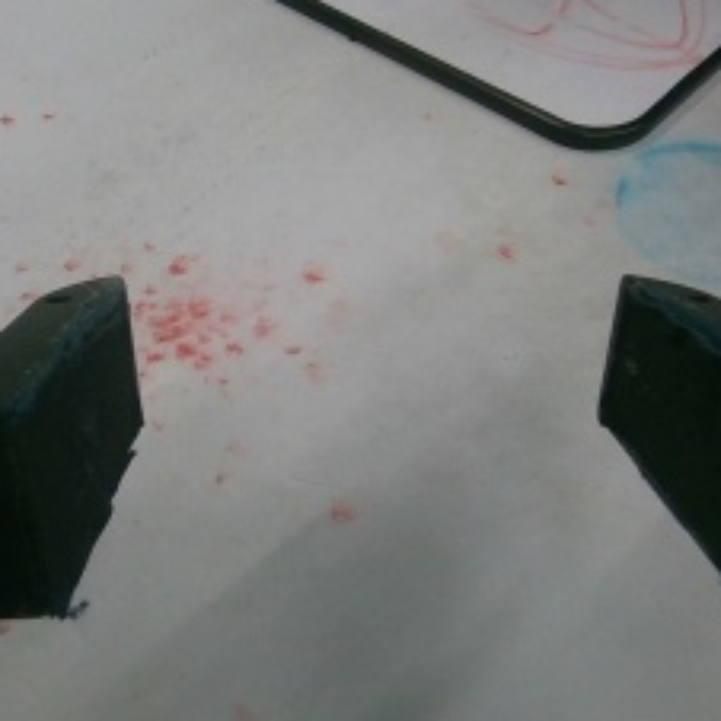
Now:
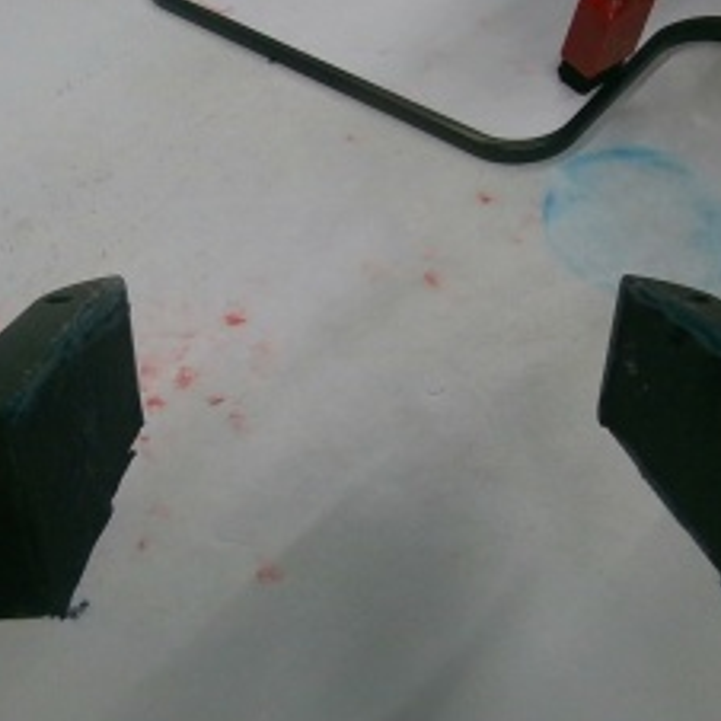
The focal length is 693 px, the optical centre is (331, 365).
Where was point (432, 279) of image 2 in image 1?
[506, 252]
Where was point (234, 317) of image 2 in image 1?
[312, 275]
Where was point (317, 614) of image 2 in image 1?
[389, 553]
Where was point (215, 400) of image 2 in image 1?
[292, 350]
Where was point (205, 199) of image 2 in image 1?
[286, 164]
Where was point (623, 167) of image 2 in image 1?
[696, 160]
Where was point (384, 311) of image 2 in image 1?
[459, 278]
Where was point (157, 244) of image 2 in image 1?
[239, 202]
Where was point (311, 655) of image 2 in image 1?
[382, 591]
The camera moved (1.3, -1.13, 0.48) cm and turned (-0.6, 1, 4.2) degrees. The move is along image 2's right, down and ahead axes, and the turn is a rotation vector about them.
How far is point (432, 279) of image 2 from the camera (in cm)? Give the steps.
In image 1: (506, 252)
Lens distortion: small
Without the rotation = (506, 252) rotated by (0.6, -1, -4.2) degrees = (485, 233)
Parallax in x = 485 - 432 = 53 px
Pixels from centre = 485 - 331 = 154 px
Depth = (focal length * move right - pixels from centre * move ahead) / parallax = (693 * 1.3 - 154 * 0.48) / 53 = (900.9 - 73.92) / 53 = 826.98 / 53 = 15.6 cm
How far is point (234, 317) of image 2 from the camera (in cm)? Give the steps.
In image 1: (312, 275)
Lens distortion: small
Without the rotation = (312, 275) rotated by (0.6, -1, -4.2) degrees = (293, 270)
Parallax in x = 293 - 234 = 59 px
Pixels from centre = 293 - 331 = -38 px
Depth = (focal length * move right - pixels from centre * move ahead) / parallax = (693 * 1.3 - (-38) * 0.48) / 59 = (900.9 - (-18.24)) / 59 = 919.14 / 59 = 15.6 cm
